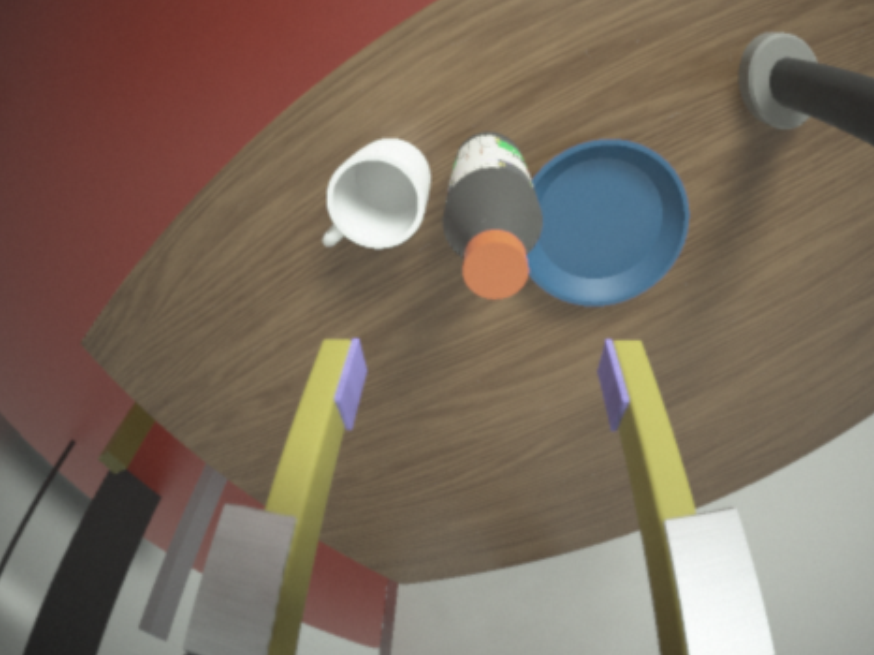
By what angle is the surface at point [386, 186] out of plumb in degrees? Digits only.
90
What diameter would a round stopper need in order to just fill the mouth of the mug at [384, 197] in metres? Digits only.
0.066
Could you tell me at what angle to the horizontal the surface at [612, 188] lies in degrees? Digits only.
0
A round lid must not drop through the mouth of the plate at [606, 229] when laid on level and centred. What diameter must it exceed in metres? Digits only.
0.150
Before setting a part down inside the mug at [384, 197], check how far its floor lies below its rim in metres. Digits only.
0.059
